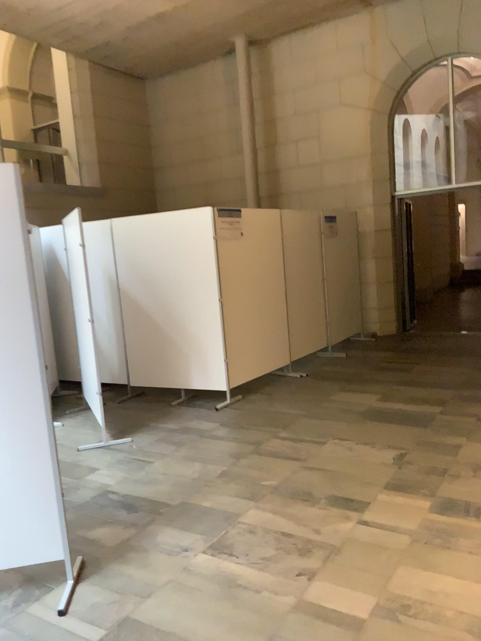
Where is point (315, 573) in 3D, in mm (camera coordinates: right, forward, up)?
(337, 2418, -1156)

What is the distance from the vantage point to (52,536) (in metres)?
2.48

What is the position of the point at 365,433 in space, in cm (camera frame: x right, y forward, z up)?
(96, 412, -89)

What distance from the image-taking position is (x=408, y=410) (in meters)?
4.55

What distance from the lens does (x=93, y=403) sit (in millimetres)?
4246

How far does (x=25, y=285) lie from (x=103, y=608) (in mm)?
1440

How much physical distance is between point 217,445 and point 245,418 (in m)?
0.69

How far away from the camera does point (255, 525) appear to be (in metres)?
2.87

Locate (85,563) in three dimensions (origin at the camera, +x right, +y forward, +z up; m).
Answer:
(-0.77, 2.64, -1.21)

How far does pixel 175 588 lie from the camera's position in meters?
2.39

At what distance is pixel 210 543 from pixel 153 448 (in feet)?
5.13

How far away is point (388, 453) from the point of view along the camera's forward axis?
3.70 meters

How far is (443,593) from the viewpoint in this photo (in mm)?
2229

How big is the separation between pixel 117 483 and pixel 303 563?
5.09 feet

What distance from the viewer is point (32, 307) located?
2340 millimetres

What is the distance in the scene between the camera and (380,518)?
112 inches
